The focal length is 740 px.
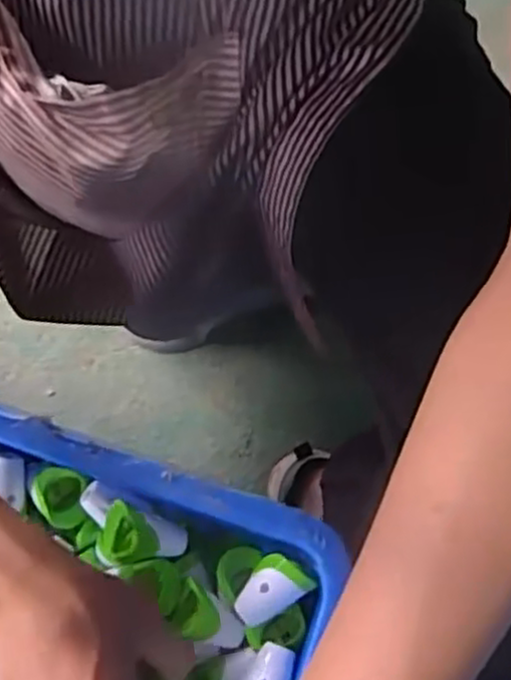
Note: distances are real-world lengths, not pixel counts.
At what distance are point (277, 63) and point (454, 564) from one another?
0.303m

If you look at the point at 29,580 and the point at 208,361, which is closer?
the point at 29,580

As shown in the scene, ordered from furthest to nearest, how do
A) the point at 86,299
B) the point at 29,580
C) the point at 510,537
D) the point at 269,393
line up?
1. the point at 269,393
2. the point at 86,299
3. the point at 29,580
4. the point at 510,537

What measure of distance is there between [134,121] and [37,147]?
0.235 feet

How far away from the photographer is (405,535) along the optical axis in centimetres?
24.4

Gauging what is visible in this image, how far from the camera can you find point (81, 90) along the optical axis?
0.436 metres

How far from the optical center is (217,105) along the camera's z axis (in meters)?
0.443

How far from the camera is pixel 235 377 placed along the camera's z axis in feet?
2.598

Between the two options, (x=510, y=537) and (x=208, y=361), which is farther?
(x=208, y=361)

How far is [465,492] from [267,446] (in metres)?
0.544

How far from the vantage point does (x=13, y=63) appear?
0.432 metres

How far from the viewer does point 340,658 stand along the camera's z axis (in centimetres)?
23.9

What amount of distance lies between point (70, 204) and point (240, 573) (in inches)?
10.04

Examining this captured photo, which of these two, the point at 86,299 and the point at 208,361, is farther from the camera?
the point at 208,361

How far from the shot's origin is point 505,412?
234 millimetres

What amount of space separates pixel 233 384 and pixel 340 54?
0.437 metres

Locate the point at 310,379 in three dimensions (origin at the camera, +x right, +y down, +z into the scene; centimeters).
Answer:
(6.1, 4.6, 78.8)

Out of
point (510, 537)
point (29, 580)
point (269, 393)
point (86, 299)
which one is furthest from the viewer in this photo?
point (269, 393)

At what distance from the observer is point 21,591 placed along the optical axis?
330 millimetres

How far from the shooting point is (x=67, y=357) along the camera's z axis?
800mm

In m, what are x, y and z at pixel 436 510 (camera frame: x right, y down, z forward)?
(0.060, 0.057, 0.237)

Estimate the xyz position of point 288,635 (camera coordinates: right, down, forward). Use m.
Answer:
(0.020, 0.172, 0.412)

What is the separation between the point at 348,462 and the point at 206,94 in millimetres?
269
